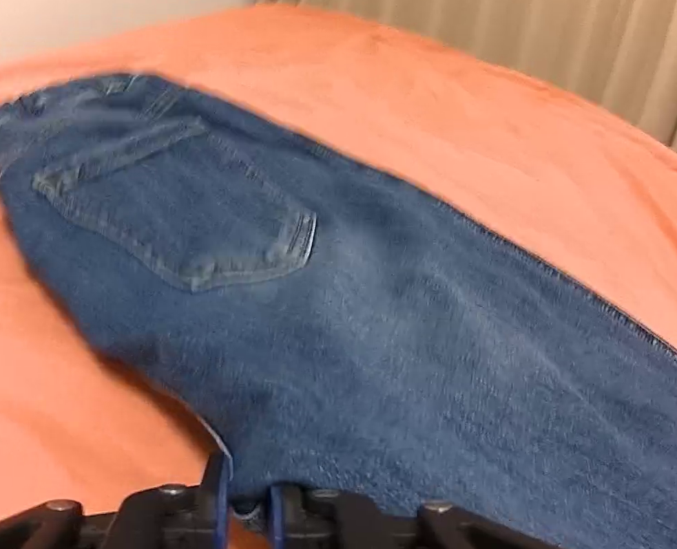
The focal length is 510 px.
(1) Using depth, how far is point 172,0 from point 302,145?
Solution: Estimated: 1.288 metres.
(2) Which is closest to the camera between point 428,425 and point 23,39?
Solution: It's point 428,425.
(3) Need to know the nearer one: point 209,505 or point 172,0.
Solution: Point 209,505 is closest.
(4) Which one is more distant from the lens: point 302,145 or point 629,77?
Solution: Point 629,77 is the farther one.
